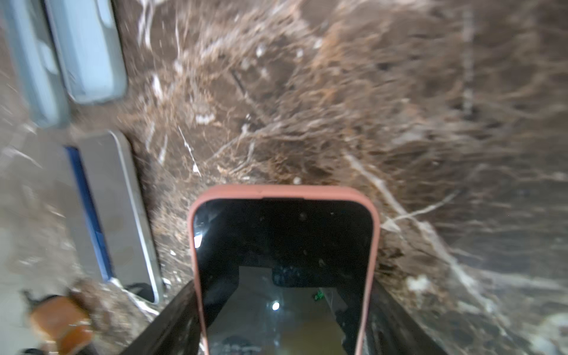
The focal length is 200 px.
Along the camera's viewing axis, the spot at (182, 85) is 13 cm out.
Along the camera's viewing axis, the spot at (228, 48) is 11 cm out.
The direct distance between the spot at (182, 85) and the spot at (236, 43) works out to 5 cm.
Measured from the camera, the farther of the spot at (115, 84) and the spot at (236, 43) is the spot at (115, 84).
